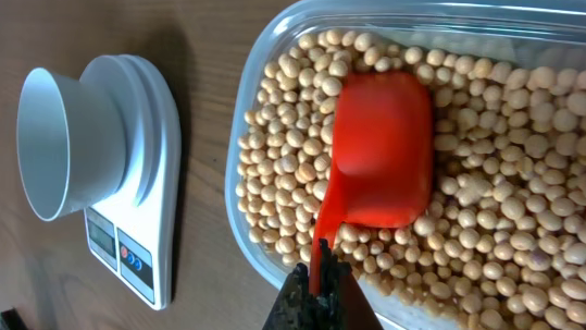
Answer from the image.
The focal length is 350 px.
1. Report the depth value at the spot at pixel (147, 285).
It's 0.327 m away.
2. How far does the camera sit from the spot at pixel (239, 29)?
0.259 m, roughly.
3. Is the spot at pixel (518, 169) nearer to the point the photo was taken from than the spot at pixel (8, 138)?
Yes
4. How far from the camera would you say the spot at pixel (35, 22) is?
It's roughly 0.527 m from the lens.
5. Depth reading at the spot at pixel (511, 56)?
That's 0.107 m.
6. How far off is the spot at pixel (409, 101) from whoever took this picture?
Roughly 0.118 m from the viewpoint.
